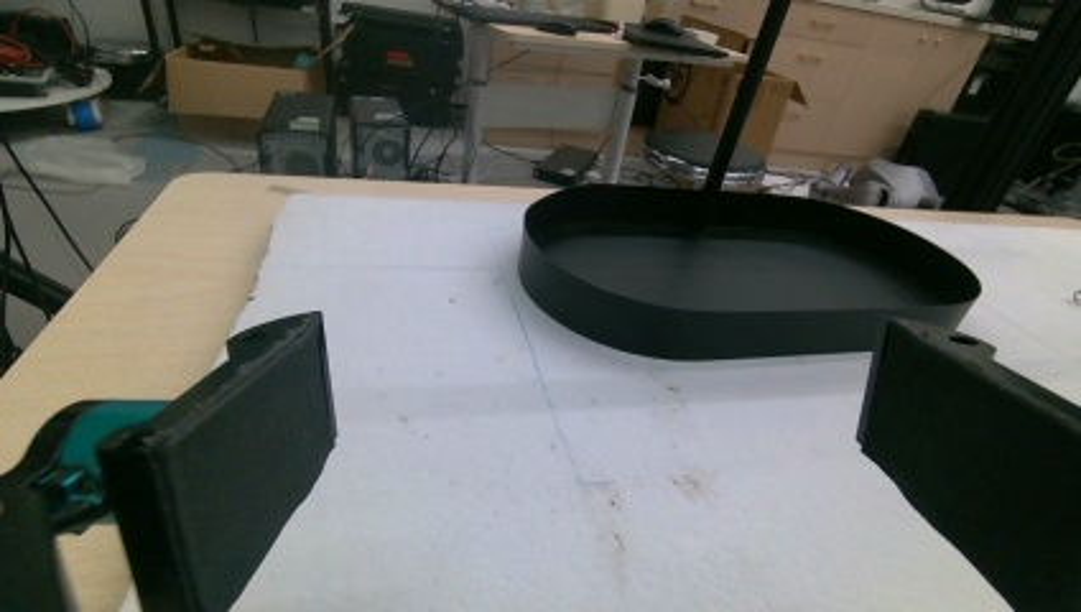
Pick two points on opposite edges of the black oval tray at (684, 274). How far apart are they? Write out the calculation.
Actual span ≈ 29.1 cm
Edges: (518, 265), (979, 290)
Apparent span = √((979 - 518)² + (290 - 265)²) = 462 px
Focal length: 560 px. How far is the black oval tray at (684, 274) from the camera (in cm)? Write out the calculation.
Distance from the camera = focal length · actual span / apparent span = 560 · 29.1 / 462 = 35.3 cm
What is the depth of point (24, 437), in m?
0.212
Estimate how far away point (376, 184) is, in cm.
45.6
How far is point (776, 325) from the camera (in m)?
0.283
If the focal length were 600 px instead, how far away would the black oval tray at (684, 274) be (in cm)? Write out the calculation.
Distance from the camera = focal length · actual span / apparent span = 600 · 29.1 / 462 = 37.8 cm
